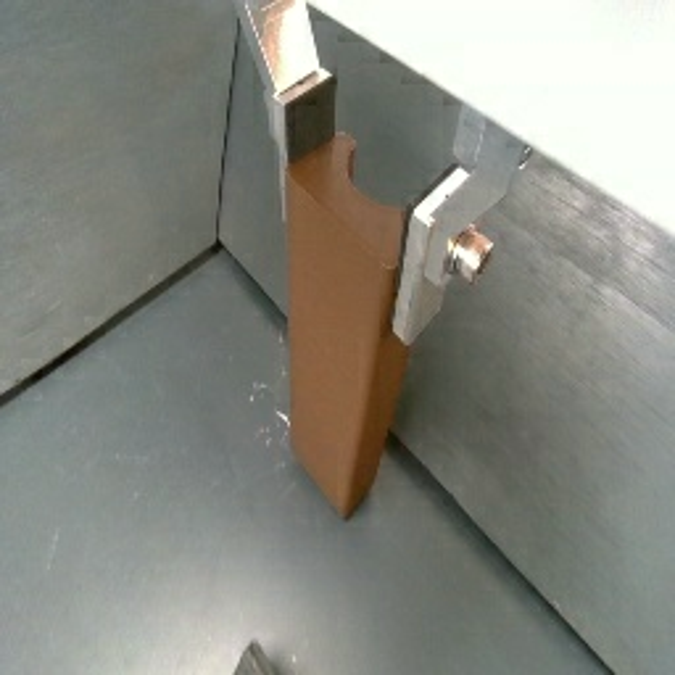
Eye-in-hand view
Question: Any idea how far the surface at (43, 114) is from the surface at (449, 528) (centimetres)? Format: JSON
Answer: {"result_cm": 33.0}

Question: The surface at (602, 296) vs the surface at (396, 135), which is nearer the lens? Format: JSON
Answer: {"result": "surface at (602, 296)"}

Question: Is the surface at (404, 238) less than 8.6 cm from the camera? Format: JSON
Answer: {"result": false}

